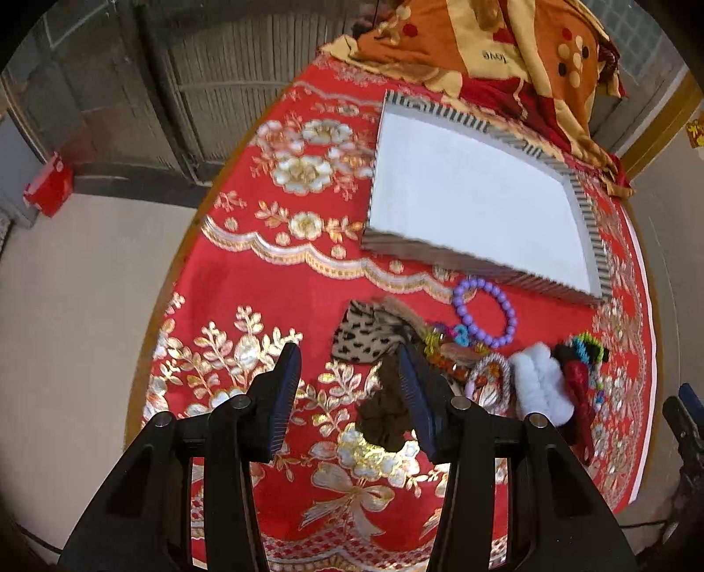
[INFO] proximity winner pixel (x=272, y=501) vs pixel (x=243, y=470): pixel (x=243, y=470)
[INFO] pixel (x=217, y=346) distance from lens: 195 mm
[INFO] pixel (x=416, y=148) z distance from camera: 290 mm
[INFO] pixel (x=208, y=313) distance from viewpoint: 200 mm
